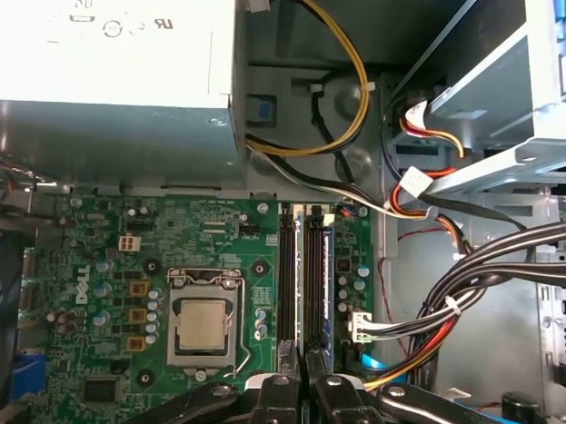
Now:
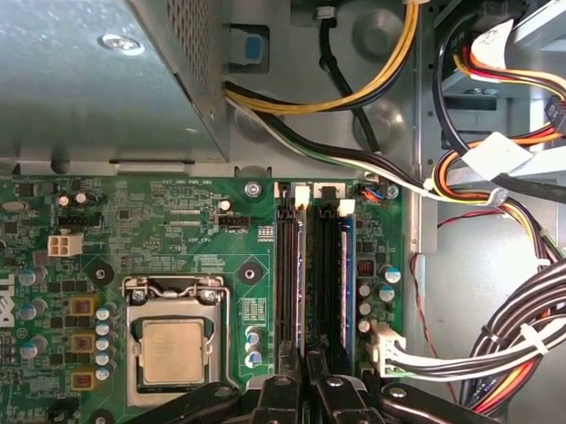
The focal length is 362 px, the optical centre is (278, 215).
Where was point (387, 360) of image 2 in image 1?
[358, 330]
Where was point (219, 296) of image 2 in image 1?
[237, 284]
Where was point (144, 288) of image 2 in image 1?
[184, 276]
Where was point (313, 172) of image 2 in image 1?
[306, 196]
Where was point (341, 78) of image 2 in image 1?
[326, 131]
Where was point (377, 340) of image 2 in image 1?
[352, 317]
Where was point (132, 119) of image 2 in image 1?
[198, 155]
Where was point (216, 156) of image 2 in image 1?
[239, 184]
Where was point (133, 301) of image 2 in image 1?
[174, 287]
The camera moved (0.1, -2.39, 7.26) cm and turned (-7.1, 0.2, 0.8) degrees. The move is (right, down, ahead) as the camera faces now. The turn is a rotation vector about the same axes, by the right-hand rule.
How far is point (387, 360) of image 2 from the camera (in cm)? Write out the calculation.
Match in image 1: (358, 330)
Lens distortion: small
Without the rotation = (358, 330) rotated by (7.1, -0.2, -0.8) degrees = (356, 281)
Shift in y = 281 - 360 = -79 px
Pixels from centre = 281 - 215 = 66 px
Depth = (focal length · move down - pixels from centre · move ahead) / shift = (362 · (-2.39) - 66 · 7.26) / (-79) = (-865.18 - 479.16) / (-79) = -1344.34 / (-79) = 17.0 cm
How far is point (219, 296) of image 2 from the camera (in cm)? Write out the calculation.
Match in image 1: (237, 284)
Lens distortion: small
Without the rotation = (237, 284) rotated by (7.1, -0.2, -0.8) degrees = (237, 239)
Shift in y = 239 - 296 = -57 px
Pixels from centre = 239 - 215 = 24 px
Depth = (focal length · move down - pixels from centre · move ahead) / shift = (362 · (-2.39) - 24 · 7.26) / (-57) = (-865.18 - 174.24) / (-57) = -1039.42 / (-57) = 18.2 cm
